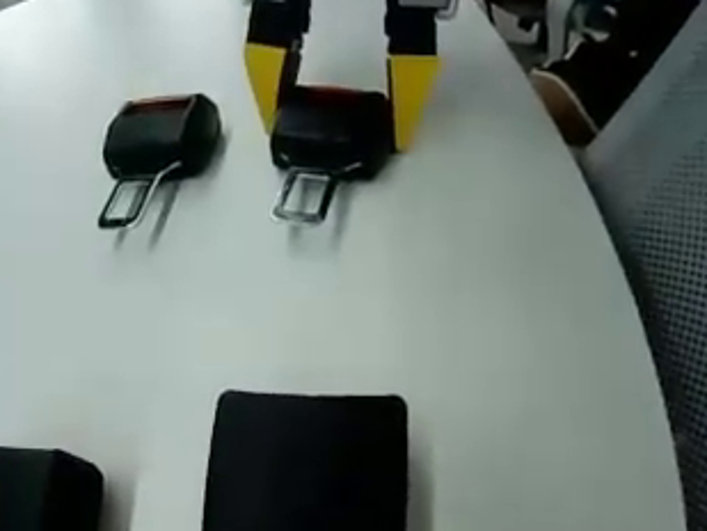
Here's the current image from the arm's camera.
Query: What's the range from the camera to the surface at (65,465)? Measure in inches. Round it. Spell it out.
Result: four inches
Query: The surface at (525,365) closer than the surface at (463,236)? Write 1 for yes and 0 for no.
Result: 1
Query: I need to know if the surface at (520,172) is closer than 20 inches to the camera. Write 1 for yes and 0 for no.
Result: 1
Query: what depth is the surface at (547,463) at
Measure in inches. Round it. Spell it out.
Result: five inches
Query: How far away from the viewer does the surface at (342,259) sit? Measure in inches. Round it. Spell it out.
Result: seven inches
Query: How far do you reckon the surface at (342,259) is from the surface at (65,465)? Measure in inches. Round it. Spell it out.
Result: five inches
